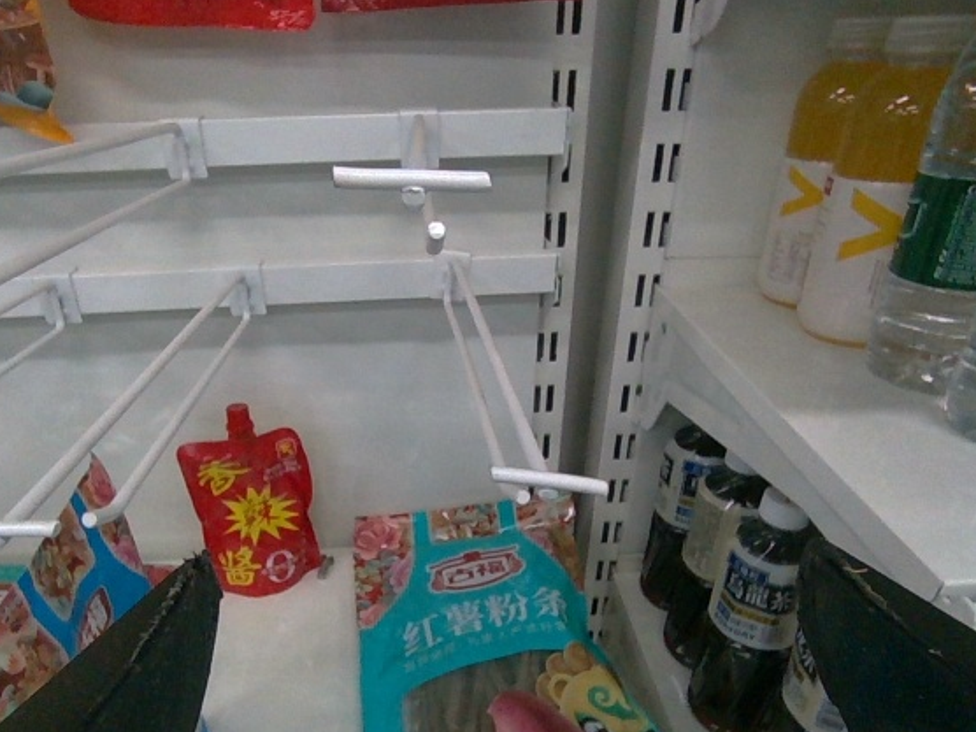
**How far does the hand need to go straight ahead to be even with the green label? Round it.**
about 11 in

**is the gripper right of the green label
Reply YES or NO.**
NO

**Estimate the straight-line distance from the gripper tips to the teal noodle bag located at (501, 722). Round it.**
about 14 in

